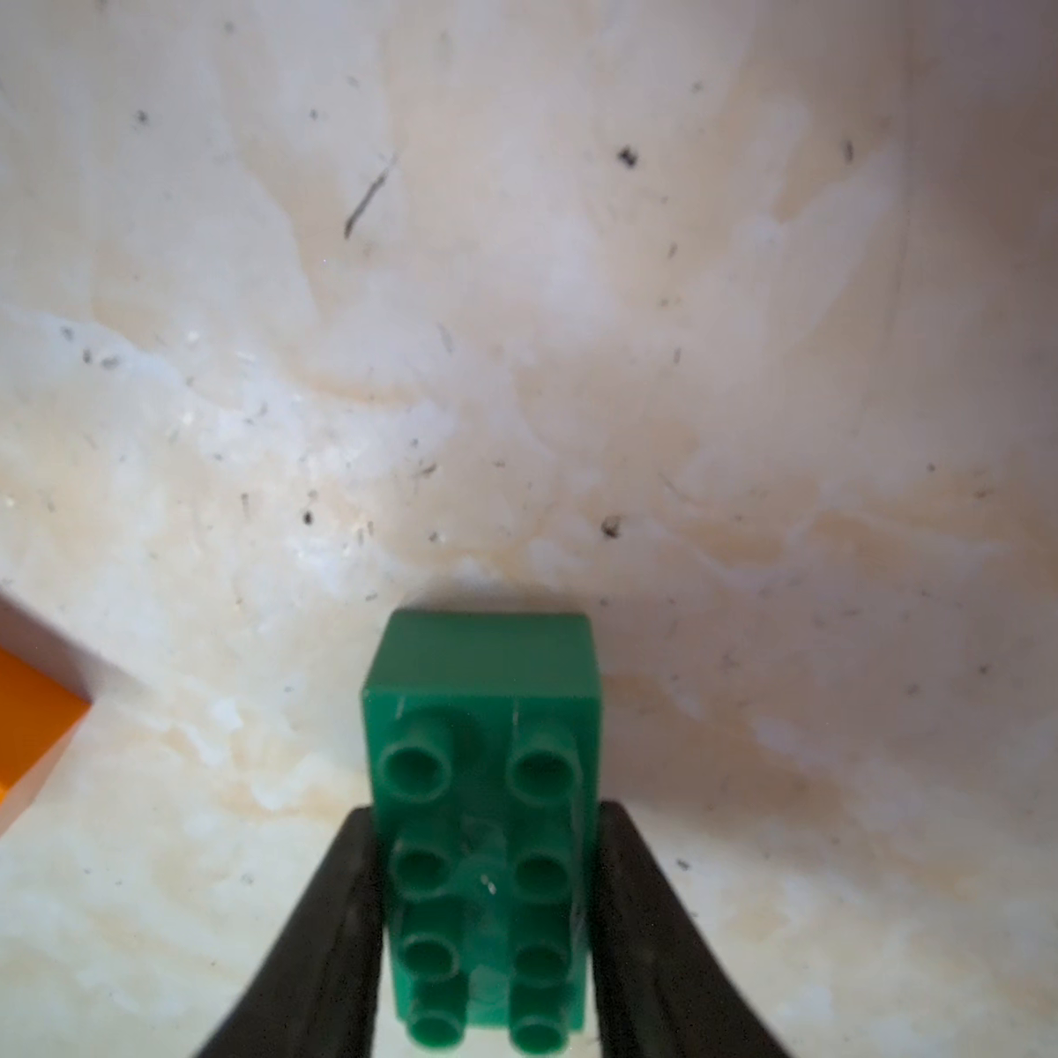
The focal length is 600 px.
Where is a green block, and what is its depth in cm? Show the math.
Pixel: (483, 707)
Edges: (378, 831), (595, 834)
Apparent size = √((595 − 378)² + (834 − 831)²) = 217 px
Actual size ≈ 3.0 cm
Depth = focal length × actual size ÷ apparent size = 600 × 3.0 ÷ 217 = 8.3 cm
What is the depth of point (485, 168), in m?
0.07
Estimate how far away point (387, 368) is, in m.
0.08
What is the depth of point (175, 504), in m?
0.09
